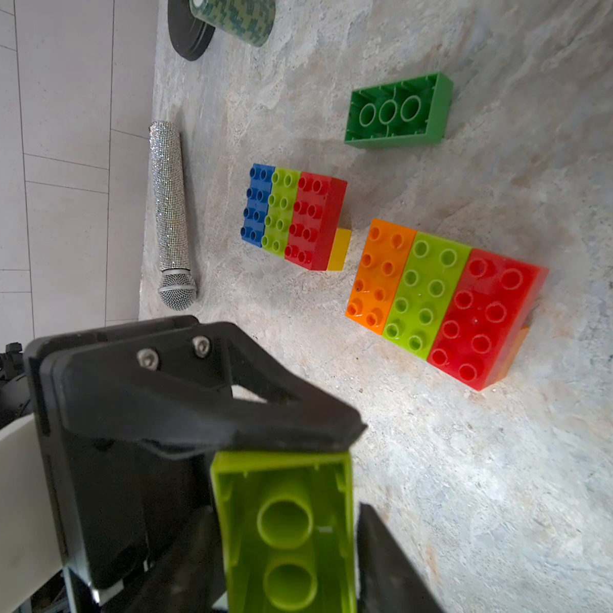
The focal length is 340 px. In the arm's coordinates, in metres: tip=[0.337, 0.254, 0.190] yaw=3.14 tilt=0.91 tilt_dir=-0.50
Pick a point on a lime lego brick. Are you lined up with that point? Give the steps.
Lime lego brick: pixel (282, 494)
Where the gripper would land, going straight down: (282, 520)
Error right in the image ≈ 0.007 m
Error up in the image ≈ 0.012 m
Image right, in the arm's axes = (cos(yaw), sin(yaw)) = (cos(3.14), sin(3.14)) = (-1.000, 0.002)
Image up, in the arm's axes = (-sin(yaw), cos(yaw)) = (-0.002, -1.000)
Move = error right × image right + error up × image up = 0.007 × (-1.000, 0.002) + 0.012 × (-0.002, -1.000) = (-0.007, -0.012) m
Goal = tip + move = (0.337, 0.254) + (-0.007, -0.012) = (0.330, 0.242) m
Length of the move = √((-0.007)² + (-0.012)²) = 0.014 m
Lined up (within 0.02 m)? 0.014 < 0.02, so yes
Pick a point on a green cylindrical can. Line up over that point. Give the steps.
Green cylindrical can: pixel (238, 22)
Where the gripper would land, going straight down: (282, 520)
Error right in the image ≈ -0.216 m
Error up in the image ≈ 0.299 m
Image right, in the arm's axes = (cos(yaw), sin(yaw)) = (cos(3.14), sin(3.14)) = (-1.000, 0.002)
Image up, in the arm's axes = (-sin(yaw), cos(yaw)) = (-0.002, -1.000)
Move = error right × image right + error up × image up = -0.216 × (-1.000, 0.002) + 0.299 × (-0.002, -1.000) = (0.215, -0.299) m
Goal = tip + move = (0.337, 0.254) + (0.215, -0.299) = (0.552, -0.045) m
Length of the move = √(0.215² + (-0.299)²) = 0.368 m
Lined up before moving (within 0.02 m)? 0.368 ≥ 0.02, so no
